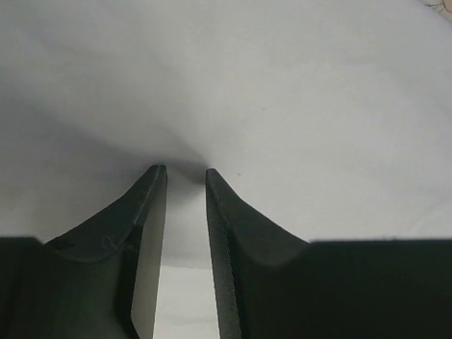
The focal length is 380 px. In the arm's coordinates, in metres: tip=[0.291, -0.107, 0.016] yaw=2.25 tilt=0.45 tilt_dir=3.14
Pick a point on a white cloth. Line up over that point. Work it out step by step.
White cloth: at (81, 40)
Where the gripper would land: (179, 170)
Offset right in the picture ≈ -0.032 m
Offset up in the picture ≈ 0.056 m
Picture right, in the arm's axes = (cos(yaw), sin(yaw)) = (cos(2.25), sin(2.25)) = (-0.628, 0.778)
Picture up, in the arm's axes = (-sin(yaw), cos(yaw)) = (-0.778, -0.628)
Move = offset right × picture right + offset up × picture up = -0.032 × (-0.628, 0.778) + 0.056 × (-0.778, -0.628) = (-0.023, -0.060) m
New position = tip + move = (0.291, -0.107) + (-0.023, -0.060) = (0.268, -0.167) m
Length of the move = √((-0.023)² + (-0.060)²) = 0.064 m
Lined up before moving (within 0.02 m)? 0.064 ≥ 0.02, so no
